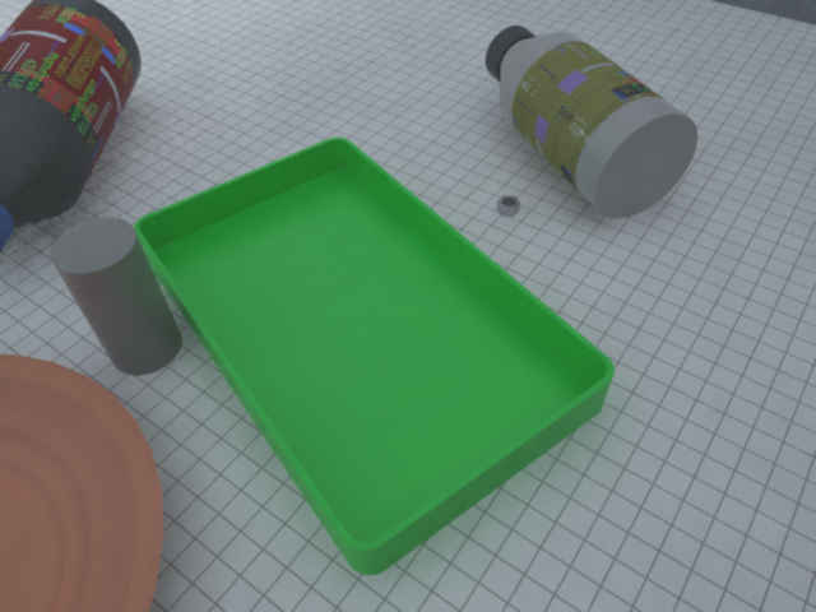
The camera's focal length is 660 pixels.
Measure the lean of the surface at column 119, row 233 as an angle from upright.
roughly 90 deg
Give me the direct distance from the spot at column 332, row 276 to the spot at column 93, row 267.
roughly 9.9cm
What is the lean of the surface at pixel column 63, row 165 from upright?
roughly 4 deg
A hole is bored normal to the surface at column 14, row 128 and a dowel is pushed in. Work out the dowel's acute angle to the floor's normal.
roughly 46 deg
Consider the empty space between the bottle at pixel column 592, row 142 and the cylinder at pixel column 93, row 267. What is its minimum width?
roughly 18.2cm
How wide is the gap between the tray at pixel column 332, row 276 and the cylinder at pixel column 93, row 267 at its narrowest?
roughly 0.4cm
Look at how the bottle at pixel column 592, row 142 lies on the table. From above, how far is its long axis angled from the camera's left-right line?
roughly 65 deg
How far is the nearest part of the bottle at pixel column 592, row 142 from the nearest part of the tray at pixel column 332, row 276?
roughly 6.0cm
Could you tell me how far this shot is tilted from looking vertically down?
roughly 42 deg
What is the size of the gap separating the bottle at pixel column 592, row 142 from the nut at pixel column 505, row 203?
roughly 2.4cm
